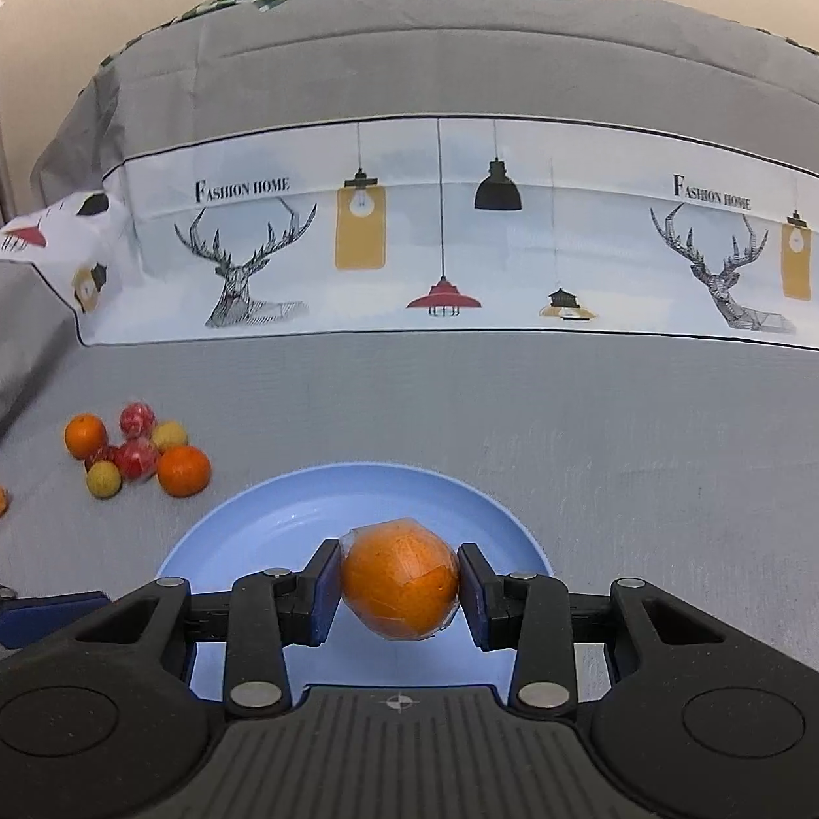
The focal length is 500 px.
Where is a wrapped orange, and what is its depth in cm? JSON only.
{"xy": [399, 579], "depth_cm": 12.0}
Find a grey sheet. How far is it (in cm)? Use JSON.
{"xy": [667, 458], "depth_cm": 30.8}
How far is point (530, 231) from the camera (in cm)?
52.8
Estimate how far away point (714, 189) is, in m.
0.477
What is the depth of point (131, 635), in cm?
7.5
